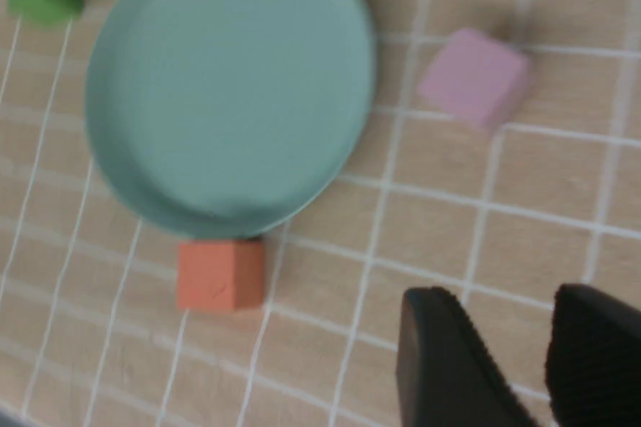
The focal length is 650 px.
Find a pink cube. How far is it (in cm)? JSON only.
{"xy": [475, 83], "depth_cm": 29.1}
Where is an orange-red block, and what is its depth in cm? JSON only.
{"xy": [222, 266], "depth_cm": 33.4}
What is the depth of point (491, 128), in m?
0.303
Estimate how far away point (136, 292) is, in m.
0.396
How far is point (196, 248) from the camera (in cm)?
34.2
